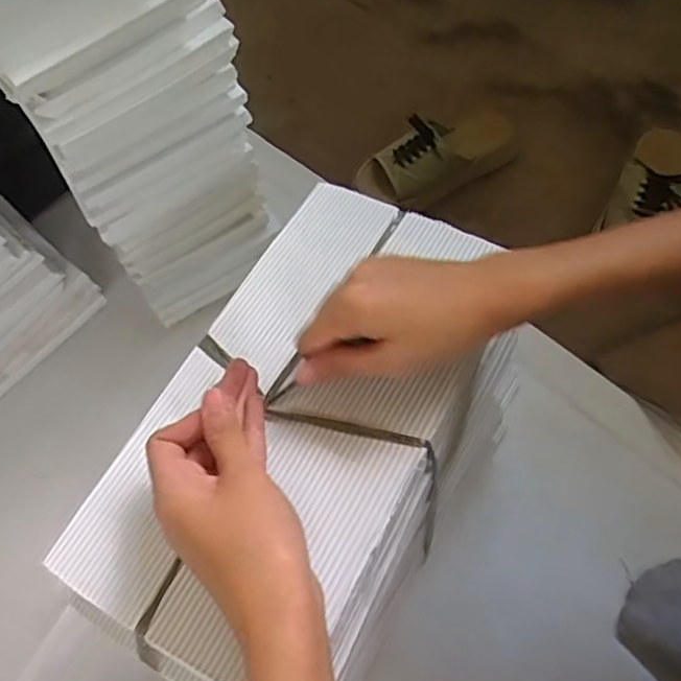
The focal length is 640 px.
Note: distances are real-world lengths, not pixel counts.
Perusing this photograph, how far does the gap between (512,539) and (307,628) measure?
14.43 inches

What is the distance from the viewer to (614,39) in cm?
95.9

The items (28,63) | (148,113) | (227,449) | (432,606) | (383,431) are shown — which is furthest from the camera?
(432,606)

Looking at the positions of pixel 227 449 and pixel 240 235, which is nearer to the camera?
pixel 227 449

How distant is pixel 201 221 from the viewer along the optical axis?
2.121 feet

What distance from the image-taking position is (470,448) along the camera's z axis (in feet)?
2.021

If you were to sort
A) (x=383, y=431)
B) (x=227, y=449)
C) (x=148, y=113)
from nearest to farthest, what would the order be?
(x=227, y=449) → (x=383, y=431) → (x=148, y=113)

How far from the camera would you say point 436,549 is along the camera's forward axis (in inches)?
23.36

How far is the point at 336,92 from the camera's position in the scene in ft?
3.266

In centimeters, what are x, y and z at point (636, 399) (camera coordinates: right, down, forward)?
(29.4, 5.7, 63.4)

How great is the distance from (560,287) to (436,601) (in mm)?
356

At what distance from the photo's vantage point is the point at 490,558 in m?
0.591

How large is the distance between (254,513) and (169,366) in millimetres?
464

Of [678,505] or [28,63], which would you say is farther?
[678,505]

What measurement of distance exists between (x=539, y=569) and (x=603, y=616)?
0.198 feet

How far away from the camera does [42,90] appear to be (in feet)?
1.388

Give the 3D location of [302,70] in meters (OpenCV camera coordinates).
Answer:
(-0.061, -0.433, 0.988)

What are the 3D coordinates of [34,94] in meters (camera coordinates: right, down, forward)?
(-0.204, -0.165, 0.422)

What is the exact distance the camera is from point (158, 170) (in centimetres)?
55.5

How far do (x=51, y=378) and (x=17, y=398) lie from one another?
0.126 feet

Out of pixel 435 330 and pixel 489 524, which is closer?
pixel 435 330

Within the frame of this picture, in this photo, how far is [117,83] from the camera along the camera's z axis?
450 mm

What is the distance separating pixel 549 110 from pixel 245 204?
1.668 ft
